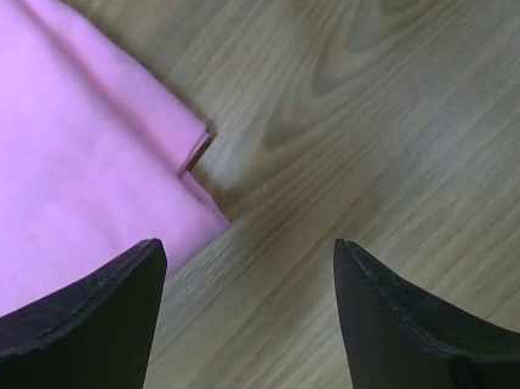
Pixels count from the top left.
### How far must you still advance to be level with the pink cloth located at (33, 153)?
1.8 in

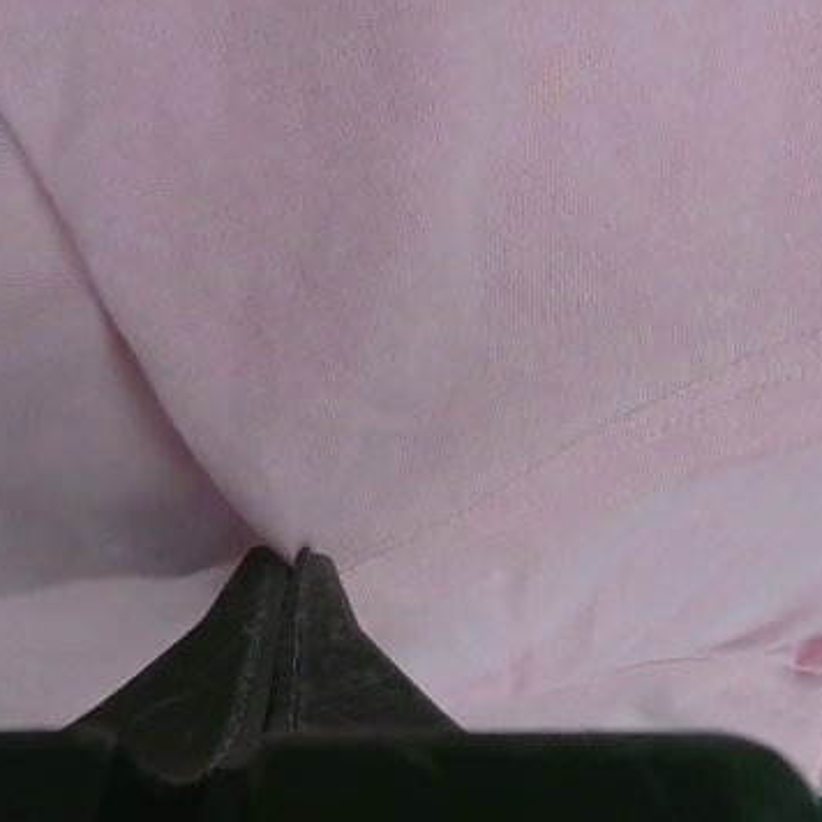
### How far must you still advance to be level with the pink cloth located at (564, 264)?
1.2 in

